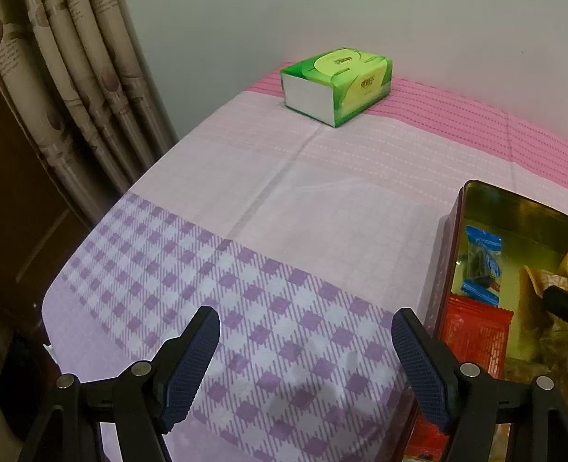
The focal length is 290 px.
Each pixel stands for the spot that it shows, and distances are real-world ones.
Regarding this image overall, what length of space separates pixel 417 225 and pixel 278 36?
0.460 meters

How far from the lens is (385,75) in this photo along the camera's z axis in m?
0.338

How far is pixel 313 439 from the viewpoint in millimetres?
146

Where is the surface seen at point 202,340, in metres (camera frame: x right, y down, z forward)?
(-0.029, 0.038, 0.093)

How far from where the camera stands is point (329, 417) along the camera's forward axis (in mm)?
154

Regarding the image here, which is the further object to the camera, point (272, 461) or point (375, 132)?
point (375, 132)

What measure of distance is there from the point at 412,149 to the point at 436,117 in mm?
98

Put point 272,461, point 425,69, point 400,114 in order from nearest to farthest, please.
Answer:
point 272,461 → point 400,114 → point 425,69

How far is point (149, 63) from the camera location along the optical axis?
0.712 meters

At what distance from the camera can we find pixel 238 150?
329 millimetres

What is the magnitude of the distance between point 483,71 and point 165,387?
508 millimetres

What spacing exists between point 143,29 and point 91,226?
644 millimetres

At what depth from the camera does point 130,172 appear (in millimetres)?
825

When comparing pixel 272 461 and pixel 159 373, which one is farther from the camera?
pixel 272 461

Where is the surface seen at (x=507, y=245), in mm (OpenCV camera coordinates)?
(204, 13, 203)

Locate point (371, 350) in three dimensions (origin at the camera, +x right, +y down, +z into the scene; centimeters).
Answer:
(5.9, 8.2, 17.7)

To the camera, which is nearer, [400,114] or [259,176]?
[259,176]

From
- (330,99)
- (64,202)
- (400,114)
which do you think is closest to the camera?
(330,99)

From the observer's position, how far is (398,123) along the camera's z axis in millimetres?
328

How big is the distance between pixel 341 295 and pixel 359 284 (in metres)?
0.016

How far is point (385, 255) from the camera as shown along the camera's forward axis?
0.220 meters

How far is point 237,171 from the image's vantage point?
305mm

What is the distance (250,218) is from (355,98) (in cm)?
20.4
